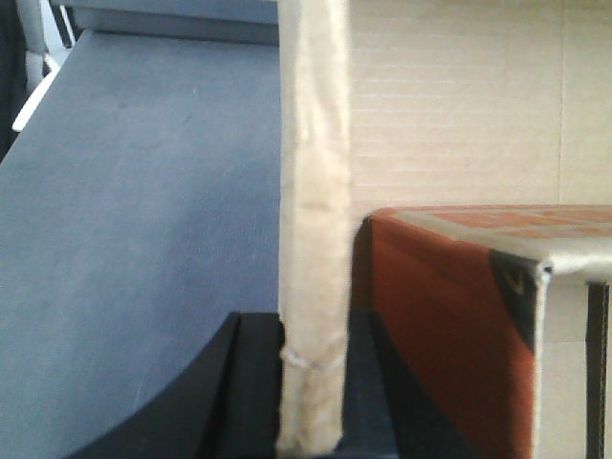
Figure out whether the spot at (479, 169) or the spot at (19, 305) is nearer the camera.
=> The spot at (479, 169).
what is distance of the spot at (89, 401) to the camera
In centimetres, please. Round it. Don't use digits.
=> Forty-four centimetres.
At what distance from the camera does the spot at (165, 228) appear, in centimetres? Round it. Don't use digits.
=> Fifty-seven centimetres.
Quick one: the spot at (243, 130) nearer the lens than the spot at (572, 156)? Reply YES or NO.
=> NO.
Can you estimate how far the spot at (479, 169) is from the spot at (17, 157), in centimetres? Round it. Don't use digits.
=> Sixty-one centimetres.
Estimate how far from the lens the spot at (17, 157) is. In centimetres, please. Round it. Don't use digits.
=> Sixty-four centimetres.
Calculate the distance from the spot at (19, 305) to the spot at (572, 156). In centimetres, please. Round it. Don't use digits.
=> Fifty-one centimetres.
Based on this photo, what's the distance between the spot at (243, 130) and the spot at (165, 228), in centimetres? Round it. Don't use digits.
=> Twenty-one centimetres.
